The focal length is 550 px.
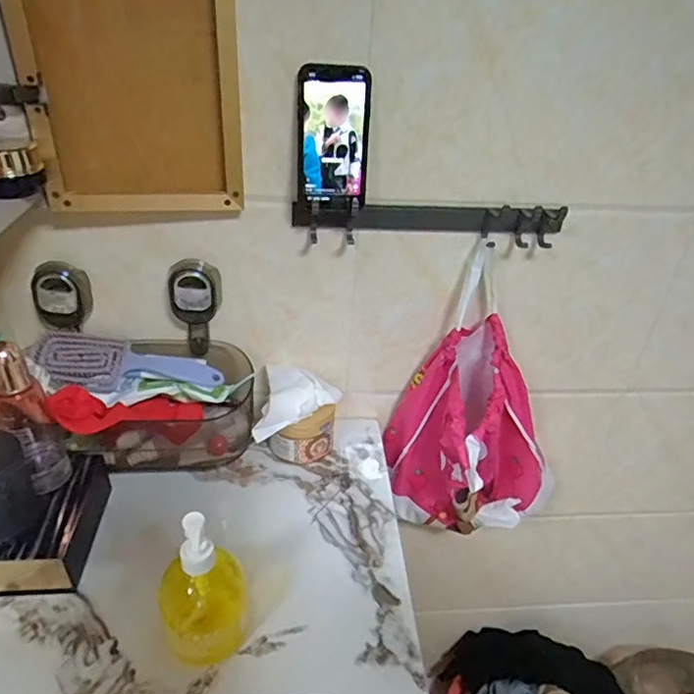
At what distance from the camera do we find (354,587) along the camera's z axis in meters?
0.634

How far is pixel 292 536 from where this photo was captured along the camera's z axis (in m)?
0.688

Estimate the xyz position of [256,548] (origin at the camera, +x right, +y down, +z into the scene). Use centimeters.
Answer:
(-10.9, 24.3, 66.7)

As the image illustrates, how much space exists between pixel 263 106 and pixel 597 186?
45.0 centimetres

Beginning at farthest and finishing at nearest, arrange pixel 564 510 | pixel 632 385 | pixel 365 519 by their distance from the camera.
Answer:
pixel 564 510, pixel 632 385, pixel 365 519

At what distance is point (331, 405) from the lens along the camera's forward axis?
0.774 metres

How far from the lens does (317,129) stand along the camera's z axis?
1.997ft

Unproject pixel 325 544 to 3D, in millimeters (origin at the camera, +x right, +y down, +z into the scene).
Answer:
(-27, 244, 682)

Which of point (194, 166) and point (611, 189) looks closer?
point (194, 166)

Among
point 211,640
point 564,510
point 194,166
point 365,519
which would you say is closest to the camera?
point 211,640

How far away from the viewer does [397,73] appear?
1.968 ft

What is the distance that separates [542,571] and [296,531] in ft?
2.666

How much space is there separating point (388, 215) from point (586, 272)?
313 millimetres

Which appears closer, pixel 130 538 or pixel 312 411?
pixel 130 538

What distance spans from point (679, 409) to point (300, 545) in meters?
0.751

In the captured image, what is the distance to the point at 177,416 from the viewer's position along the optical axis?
28.19 inches

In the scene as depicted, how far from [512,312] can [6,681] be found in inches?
29.81

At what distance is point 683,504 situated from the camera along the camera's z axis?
1.151 meters

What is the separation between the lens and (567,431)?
969 millimetres

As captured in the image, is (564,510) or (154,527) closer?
(154,527)

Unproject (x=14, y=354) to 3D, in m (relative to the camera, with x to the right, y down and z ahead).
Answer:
(-0.345, 0.008, 0.573)

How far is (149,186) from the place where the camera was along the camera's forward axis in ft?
2.129

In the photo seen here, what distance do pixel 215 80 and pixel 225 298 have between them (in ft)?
0.910
